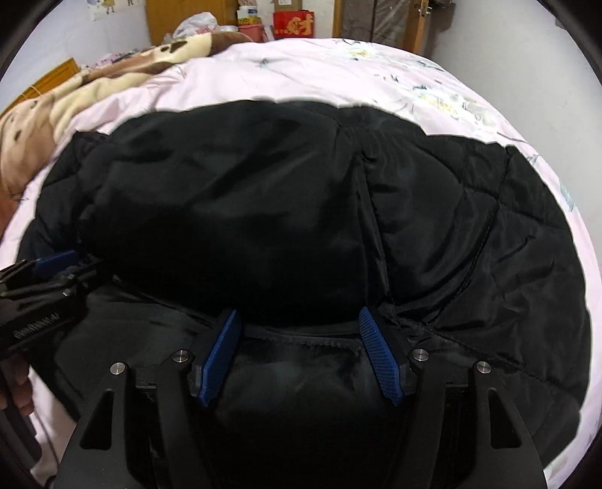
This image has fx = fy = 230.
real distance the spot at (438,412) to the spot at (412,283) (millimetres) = 75
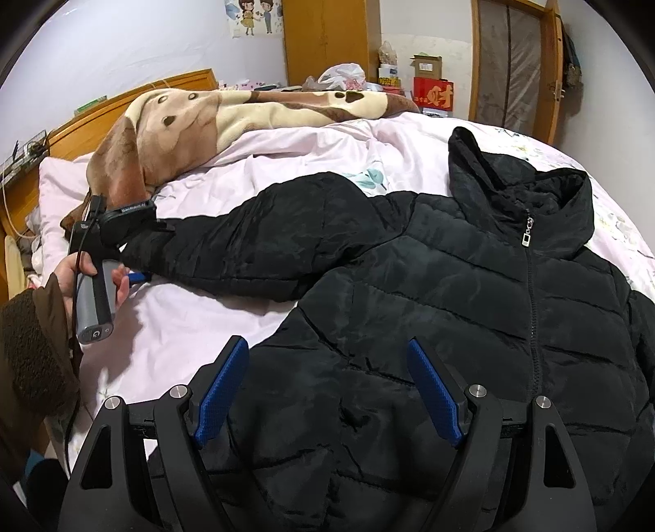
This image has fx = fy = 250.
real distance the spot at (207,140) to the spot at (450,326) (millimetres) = 690
